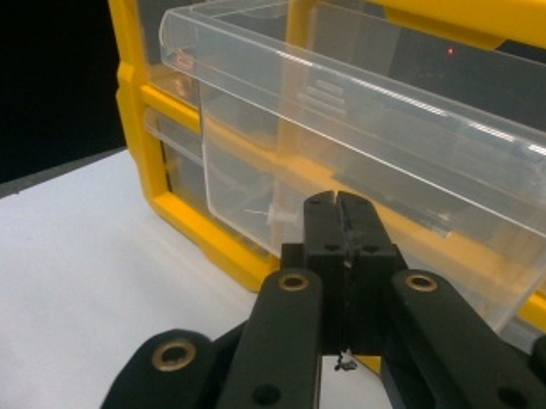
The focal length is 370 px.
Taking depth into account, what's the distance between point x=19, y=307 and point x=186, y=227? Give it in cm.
12.1cm.

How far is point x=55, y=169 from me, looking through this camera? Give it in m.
1.082m.

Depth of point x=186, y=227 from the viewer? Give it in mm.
296mm.

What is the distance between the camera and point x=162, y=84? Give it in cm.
24.5cm.

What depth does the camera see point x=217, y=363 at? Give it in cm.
5.9cm.

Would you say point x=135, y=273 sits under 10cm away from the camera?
No.

